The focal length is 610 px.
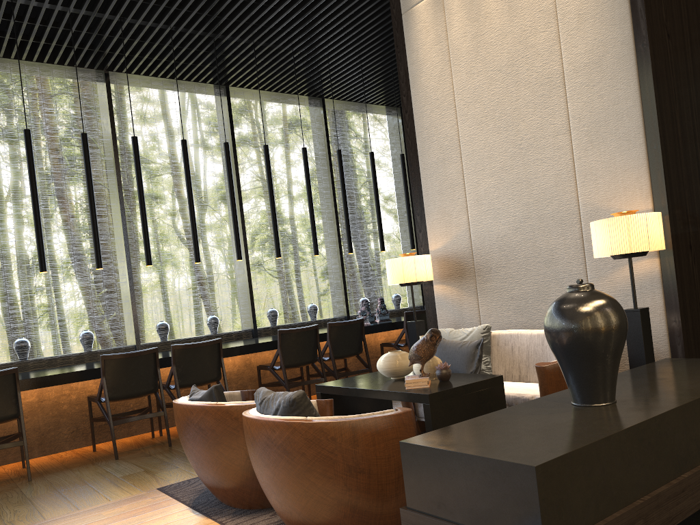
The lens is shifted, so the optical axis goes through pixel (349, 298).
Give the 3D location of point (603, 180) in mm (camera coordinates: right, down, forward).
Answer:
(1605, -745, 3835)

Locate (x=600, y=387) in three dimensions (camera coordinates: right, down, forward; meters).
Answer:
(0.96, 0.34, 2.31)

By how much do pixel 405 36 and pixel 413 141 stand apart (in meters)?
0.89

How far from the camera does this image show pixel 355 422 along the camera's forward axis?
236cm

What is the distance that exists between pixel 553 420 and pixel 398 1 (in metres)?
4.22

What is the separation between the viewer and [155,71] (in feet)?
23.7

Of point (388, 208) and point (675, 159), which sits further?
point (388, 208)

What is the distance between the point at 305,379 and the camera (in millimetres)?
6788

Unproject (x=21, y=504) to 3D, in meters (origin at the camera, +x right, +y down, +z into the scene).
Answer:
(-2.05, 1.29, 3.77)

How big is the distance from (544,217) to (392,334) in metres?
3.62

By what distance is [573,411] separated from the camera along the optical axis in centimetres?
229

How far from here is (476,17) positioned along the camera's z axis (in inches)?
177

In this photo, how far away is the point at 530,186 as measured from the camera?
427 centimetres

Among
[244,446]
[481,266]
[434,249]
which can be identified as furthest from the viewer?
[434,249]

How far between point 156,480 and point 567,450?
301 centimetres

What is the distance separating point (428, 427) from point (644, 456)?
1.19m

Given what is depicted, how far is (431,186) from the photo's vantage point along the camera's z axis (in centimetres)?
505

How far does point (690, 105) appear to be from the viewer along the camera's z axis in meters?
3.77

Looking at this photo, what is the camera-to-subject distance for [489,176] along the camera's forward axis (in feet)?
14.9

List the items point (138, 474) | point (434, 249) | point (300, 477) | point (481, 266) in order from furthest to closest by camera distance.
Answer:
point (434, 249), point (481, 266), point (138, 474), point (300, 477)

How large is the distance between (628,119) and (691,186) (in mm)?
569

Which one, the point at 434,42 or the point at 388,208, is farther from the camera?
the point at 388,208

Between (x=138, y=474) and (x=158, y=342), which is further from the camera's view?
(x=158, y=342)
